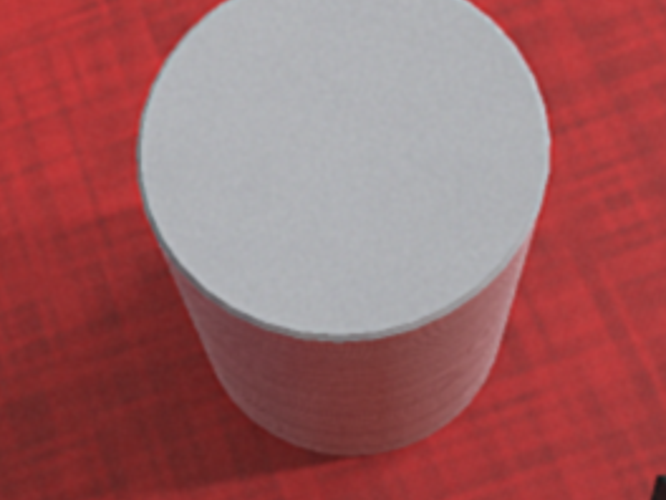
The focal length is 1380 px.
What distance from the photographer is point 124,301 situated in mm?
224

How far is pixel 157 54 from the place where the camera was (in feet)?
0.78

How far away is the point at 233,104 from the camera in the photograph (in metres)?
0.16

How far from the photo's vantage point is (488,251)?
156 mm

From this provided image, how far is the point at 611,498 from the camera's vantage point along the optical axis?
212 mm

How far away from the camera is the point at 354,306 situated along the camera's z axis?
0.505ft

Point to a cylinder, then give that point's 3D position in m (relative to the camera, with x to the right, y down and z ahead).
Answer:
(346, 200), at (0.001, -0.006, 0.158)

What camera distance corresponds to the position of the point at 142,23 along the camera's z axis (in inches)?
9.49
